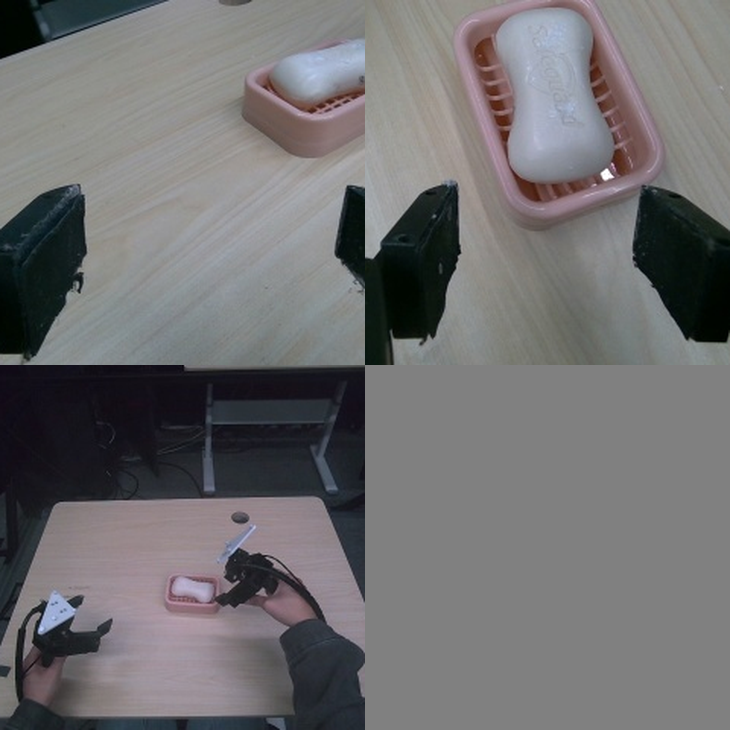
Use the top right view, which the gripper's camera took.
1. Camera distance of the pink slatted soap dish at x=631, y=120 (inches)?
~7.0 in
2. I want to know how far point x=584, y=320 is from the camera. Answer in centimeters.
~17.8 cm
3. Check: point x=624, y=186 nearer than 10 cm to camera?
no
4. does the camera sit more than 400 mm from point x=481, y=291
no
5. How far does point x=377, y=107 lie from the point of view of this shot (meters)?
~0.196 m
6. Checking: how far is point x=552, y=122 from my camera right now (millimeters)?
~150 mm
